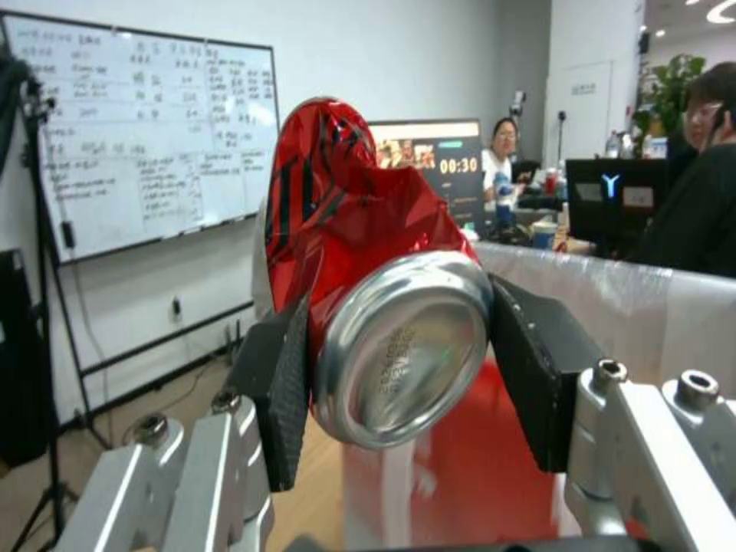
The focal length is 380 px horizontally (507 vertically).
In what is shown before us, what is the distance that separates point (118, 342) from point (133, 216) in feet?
2.04

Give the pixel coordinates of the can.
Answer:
(360, 261)

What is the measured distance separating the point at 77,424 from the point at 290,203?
103.60 inches

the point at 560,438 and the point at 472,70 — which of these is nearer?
the point at 560,438

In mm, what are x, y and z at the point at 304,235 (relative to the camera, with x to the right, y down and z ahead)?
(-23, -12, 135)

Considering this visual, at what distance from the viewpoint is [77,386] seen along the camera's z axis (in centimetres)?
210.0

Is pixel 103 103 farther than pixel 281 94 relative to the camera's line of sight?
No

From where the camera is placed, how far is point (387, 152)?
4.488 feet

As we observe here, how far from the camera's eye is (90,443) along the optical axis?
199.5 centimetres

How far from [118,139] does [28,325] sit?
861mm

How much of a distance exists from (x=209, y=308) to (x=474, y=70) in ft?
12.69

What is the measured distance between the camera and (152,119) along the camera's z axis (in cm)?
206.2

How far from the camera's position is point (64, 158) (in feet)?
5.91

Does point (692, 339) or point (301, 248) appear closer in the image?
point (301, 248)

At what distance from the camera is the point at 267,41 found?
8.550 feet

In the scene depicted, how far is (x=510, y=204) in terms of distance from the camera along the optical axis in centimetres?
202.4

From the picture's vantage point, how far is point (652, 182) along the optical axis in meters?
1.23

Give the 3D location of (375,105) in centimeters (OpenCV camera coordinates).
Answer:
(7.4, -122.5, 347.6)
